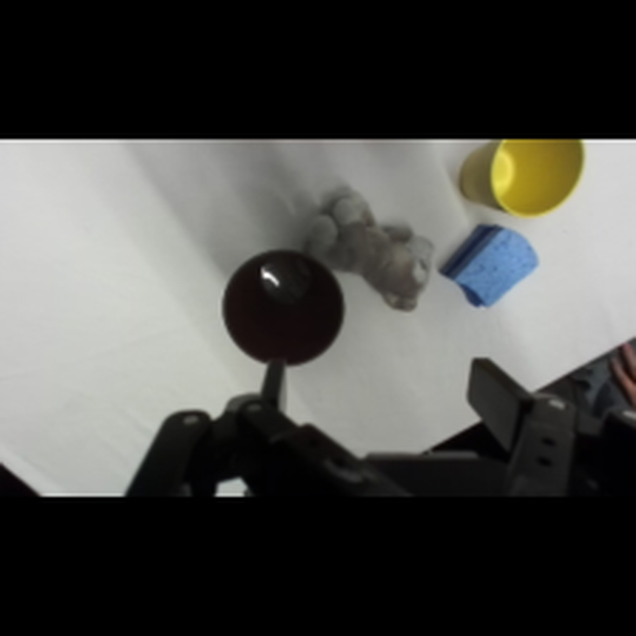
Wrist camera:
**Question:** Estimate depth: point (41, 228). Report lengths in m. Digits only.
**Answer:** 0.353

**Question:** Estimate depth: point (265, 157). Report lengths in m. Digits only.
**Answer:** 0.341

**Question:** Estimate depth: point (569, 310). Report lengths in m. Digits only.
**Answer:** 0.414

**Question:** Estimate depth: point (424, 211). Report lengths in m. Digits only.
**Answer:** 0.367

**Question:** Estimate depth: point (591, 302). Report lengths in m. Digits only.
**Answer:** 0.412

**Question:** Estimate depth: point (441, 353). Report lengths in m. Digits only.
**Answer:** 0.424

